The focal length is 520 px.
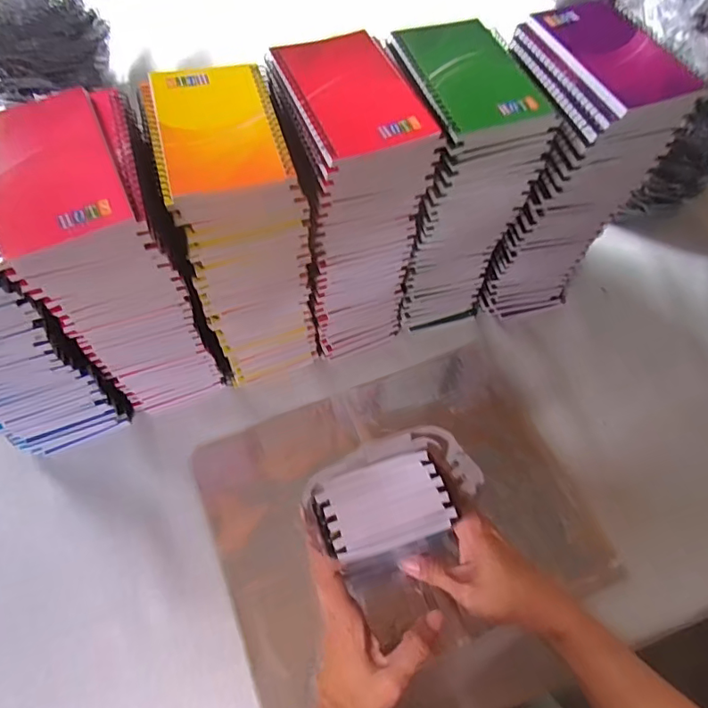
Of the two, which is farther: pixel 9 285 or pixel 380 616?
pixel 380 616

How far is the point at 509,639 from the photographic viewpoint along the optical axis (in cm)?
45.3

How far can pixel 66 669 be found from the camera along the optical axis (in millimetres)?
430

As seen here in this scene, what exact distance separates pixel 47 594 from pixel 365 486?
0.994 ft

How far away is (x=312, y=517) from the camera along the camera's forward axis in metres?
0.377

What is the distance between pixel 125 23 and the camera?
835 millimetres

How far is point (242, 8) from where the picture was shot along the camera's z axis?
3.025 ft

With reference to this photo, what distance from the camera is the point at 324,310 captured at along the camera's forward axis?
50.1cm

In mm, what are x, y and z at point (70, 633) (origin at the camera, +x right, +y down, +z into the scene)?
(-239, 236, 441)

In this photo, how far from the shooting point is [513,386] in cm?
56.1

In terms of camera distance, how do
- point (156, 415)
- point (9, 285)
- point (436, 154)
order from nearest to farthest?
point (9, 285)
point (436, 154)
point (156, 415)

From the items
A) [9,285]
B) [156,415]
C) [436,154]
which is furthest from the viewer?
[156,415]

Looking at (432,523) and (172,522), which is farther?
(172,522)

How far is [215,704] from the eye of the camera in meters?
0.418

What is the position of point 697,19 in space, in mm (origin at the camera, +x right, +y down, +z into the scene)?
(314, -305, 477)

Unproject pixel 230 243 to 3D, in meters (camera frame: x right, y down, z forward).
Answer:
(-0.089, -0.079, 0.375)

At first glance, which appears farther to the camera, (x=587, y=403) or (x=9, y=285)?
(x=587, y=403)

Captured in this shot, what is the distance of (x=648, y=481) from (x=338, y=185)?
41.7 centimetres

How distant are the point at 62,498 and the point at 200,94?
0.377m

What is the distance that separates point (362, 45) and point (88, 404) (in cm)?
37.4

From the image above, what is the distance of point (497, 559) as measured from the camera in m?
0.377

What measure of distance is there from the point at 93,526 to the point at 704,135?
2.341 ft

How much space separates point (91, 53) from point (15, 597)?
2.086ft
